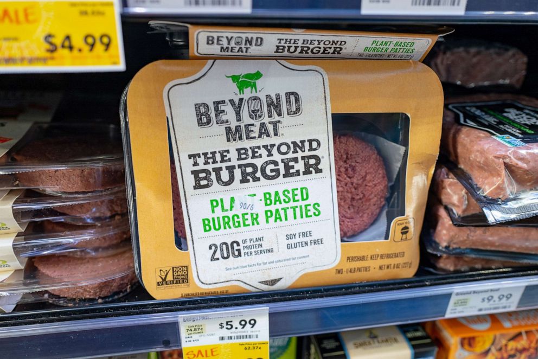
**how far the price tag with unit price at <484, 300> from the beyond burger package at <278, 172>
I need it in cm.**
20.3 centimetres

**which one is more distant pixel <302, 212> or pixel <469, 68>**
pixel <469, 68>

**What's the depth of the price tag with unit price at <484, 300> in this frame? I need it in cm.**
44.1 centimetres

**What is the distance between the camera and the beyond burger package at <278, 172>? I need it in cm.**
39.4 centimetres

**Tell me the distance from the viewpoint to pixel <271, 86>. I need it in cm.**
38.3 centimetres

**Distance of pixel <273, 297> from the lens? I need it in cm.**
41.3 centimetres

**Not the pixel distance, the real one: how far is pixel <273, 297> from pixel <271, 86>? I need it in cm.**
15.9 centimetres

